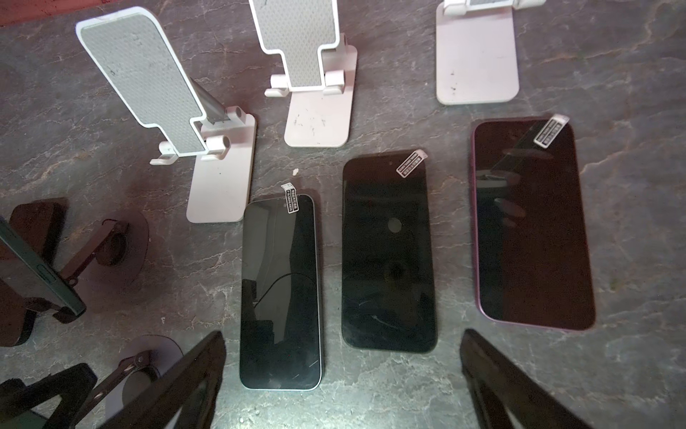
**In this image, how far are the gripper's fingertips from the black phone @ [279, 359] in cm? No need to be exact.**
About 13 centimetres

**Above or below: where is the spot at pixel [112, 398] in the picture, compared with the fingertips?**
Below

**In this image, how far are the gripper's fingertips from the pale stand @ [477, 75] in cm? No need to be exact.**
About 24 centimetres

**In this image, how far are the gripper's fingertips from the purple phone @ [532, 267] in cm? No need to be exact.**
About 16 centimetres

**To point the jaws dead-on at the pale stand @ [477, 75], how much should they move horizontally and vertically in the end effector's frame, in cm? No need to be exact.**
Right by 13 centimetres, then up by 9 centimetres

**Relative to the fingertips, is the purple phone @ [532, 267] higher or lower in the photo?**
Higher

